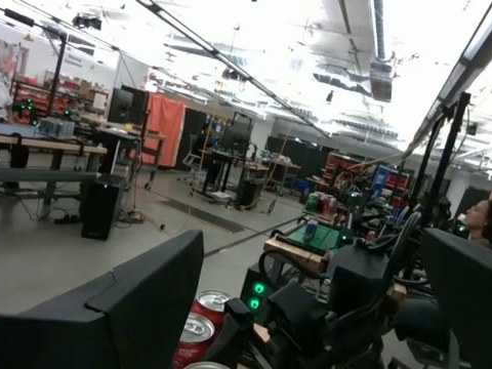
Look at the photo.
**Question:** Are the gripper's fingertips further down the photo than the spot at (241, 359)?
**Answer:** no

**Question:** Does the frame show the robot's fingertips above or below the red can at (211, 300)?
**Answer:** above

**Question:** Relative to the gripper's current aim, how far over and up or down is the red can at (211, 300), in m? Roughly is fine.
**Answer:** 0.10 left, 0.22 down

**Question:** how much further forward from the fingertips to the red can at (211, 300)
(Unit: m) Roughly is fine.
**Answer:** 0.24

